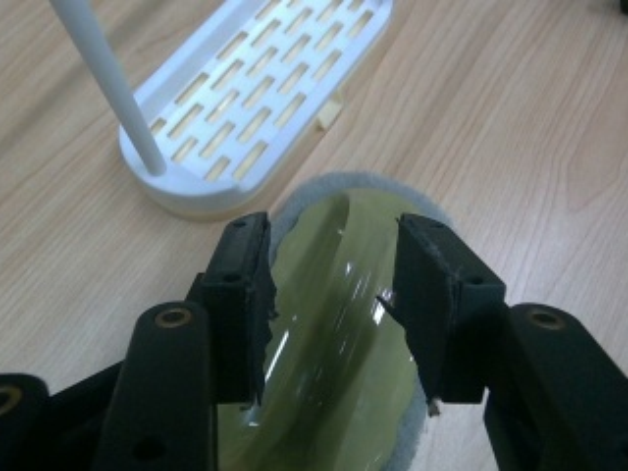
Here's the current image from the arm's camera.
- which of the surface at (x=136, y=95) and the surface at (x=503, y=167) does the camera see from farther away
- The surface at (x=503, y=167)
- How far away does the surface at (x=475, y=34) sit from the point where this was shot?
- 23.7cm
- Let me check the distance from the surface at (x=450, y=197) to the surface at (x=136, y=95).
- 14.8cm
